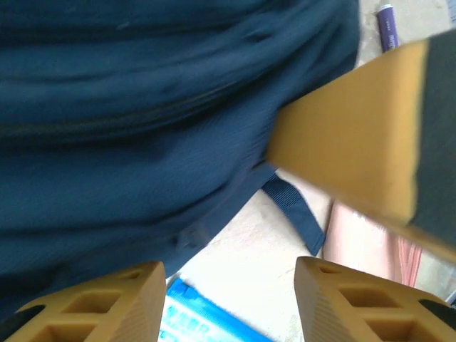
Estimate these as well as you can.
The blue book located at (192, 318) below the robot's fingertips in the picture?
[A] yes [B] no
[A]
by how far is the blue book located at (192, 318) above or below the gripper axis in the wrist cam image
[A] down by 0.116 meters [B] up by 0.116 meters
[A]
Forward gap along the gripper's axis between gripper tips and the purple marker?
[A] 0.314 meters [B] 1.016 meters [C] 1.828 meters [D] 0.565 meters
[A]
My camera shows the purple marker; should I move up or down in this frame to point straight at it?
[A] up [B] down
[A]
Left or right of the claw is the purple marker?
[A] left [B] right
[B]
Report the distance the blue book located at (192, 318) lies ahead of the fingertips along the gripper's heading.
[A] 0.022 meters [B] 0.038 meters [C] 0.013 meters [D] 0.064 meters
[D]
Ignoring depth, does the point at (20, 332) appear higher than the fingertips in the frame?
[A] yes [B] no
[B]
